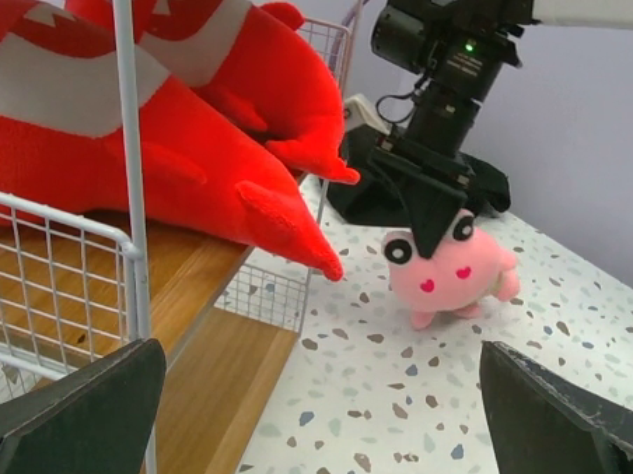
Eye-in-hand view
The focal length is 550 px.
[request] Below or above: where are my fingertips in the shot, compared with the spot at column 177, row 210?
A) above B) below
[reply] B) below
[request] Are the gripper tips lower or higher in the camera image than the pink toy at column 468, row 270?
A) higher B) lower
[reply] B) lower
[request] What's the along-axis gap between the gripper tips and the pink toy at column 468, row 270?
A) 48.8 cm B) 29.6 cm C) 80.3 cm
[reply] B) 29.6 cm
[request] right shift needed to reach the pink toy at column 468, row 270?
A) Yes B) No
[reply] A) Yes
